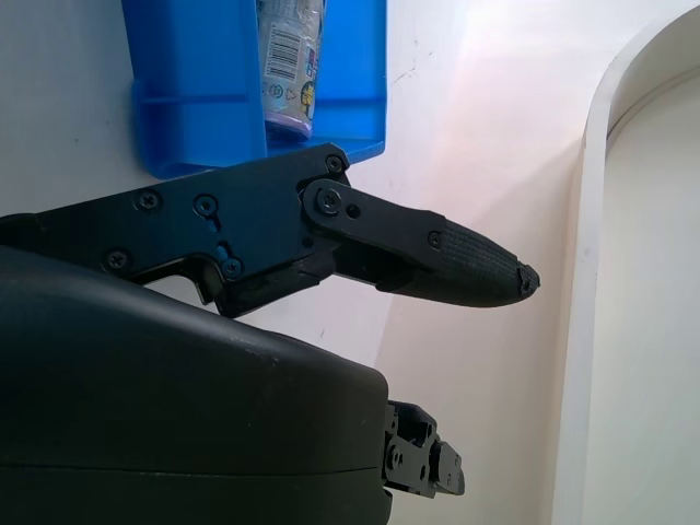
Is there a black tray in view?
no

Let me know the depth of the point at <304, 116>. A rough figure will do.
about 193 mm

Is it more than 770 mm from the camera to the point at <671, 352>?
no

